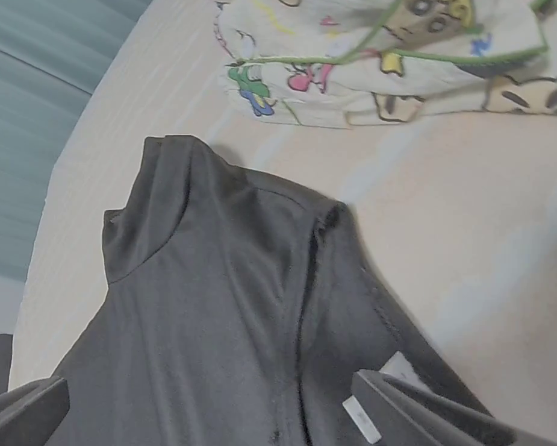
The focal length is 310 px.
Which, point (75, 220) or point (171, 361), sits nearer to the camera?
point (171, 361)

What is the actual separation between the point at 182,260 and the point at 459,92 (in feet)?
0.66

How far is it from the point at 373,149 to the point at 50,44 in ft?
5.24

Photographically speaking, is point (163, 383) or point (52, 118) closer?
point (163, 383)

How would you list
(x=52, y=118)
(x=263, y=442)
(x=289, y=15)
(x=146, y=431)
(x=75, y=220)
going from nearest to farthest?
(x=263, y=442), (x=289, y=15), (x=146, y=431), (x=75, y=220), (x=52, y=118)

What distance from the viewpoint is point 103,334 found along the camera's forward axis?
276 millimetres

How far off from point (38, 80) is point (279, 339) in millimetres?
1687

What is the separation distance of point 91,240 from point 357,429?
43.6cm

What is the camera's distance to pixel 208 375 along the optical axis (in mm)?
172

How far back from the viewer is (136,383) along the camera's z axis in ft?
0.70

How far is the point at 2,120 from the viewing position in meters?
1.17

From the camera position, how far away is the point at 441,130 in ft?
0.47

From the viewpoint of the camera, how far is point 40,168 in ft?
4.73

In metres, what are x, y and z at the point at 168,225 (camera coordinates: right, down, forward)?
(-0.090, 0.002, 0.248)

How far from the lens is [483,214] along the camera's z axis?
120 mm

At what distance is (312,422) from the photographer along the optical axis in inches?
4.92

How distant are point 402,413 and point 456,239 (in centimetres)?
7.9

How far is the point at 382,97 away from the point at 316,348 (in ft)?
0.40

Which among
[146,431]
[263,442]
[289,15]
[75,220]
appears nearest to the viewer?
[263,442]

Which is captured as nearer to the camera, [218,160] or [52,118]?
[218,160]

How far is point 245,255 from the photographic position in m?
0.18

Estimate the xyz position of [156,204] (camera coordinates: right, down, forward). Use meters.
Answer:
(-0.106, -0.017, 0.261)

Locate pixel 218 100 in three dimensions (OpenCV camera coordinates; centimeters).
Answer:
(-5.5, -12.0, 29.1)
